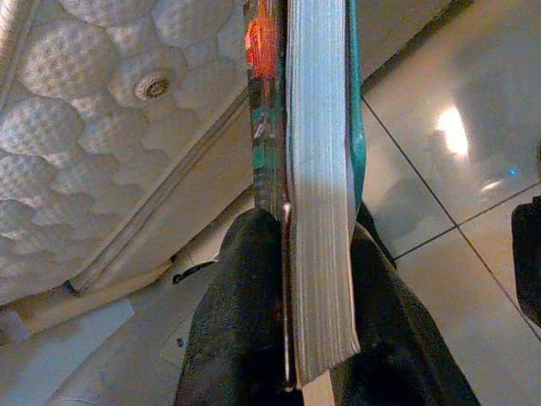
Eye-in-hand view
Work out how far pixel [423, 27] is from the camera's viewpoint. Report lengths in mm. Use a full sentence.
The z-distance from the camera to pixel [423, 27] is 524 millimetres.
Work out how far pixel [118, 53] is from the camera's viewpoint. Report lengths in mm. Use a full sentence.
The z-distance from the camera to pixel [118, 53] is 263 millimetres.
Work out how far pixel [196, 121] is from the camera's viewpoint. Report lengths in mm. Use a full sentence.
The z-distance from the camera to pixel [196, 121] is 387 millimetres.
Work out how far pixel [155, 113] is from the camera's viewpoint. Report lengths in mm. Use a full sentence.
The z-distance from the camera to pixel [155, 113] is 341 millimetres.
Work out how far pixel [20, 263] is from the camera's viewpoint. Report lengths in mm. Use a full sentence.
The z-distance from the camera to pixel [20, 263] is 488 millimetres.
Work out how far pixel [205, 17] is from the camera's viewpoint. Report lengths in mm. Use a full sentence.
The z-distance from the camera to pixel [205, 17] is 268 millimetres.
